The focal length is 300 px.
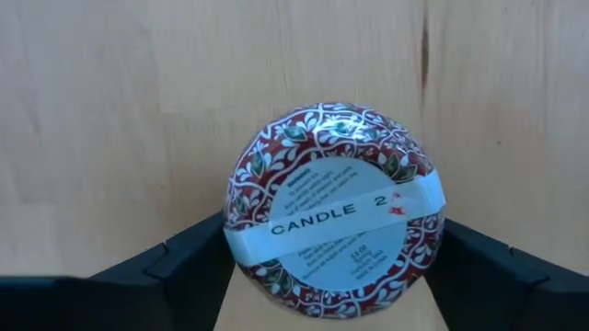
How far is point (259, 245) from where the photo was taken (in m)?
0.071

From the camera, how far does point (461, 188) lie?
110 millimetres

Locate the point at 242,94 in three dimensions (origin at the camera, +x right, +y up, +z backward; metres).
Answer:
(-0.020, 0.027, -0.108)

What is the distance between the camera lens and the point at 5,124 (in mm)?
110

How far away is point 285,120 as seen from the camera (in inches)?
2.84

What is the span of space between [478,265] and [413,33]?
0.080 m

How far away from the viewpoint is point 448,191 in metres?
0.110

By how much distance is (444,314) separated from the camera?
0.282 feet

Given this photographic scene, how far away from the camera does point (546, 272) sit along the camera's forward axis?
61 mm

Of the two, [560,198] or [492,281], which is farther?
[560,198]

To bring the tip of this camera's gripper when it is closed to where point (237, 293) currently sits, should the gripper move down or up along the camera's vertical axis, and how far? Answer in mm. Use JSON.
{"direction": "down", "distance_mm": 29}

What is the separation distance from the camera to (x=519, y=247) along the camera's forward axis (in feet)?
0.365

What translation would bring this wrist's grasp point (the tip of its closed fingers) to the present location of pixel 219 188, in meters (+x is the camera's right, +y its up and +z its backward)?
(-0.039, 0.012, -0.001)

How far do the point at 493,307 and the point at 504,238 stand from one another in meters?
0.056

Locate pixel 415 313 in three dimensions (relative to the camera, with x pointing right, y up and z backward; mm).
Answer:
(45, -56, -114)

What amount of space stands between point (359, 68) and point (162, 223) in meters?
0.093

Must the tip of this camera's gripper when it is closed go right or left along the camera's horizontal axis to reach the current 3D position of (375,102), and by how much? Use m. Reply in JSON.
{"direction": "right", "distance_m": 0.018}

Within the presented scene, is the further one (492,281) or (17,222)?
(17,222)

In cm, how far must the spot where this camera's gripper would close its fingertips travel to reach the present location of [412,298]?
4.6

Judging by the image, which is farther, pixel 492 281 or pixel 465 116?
pixel 465 116

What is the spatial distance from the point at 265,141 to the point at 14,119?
106 mm

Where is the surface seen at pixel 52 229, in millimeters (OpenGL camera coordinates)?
(-94, -23, -113)

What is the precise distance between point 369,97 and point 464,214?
5.6 centimetres

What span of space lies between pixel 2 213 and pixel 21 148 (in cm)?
2.6

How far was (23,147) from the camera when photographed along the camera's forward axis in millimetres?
111
